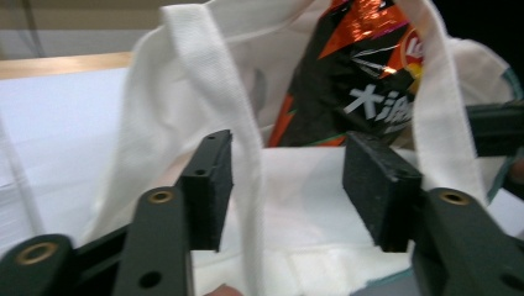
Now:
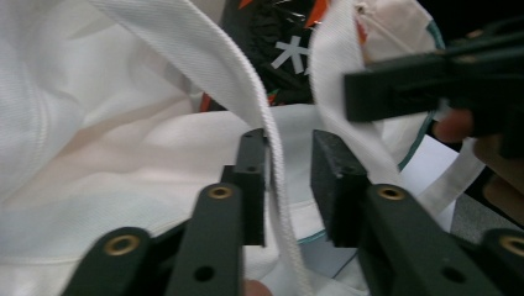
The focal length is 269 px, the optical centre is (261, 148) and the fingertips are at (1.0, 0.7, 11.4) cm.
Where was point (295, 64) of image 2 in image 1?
[367, 110]
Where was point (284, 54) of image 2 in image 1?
[358, 101]
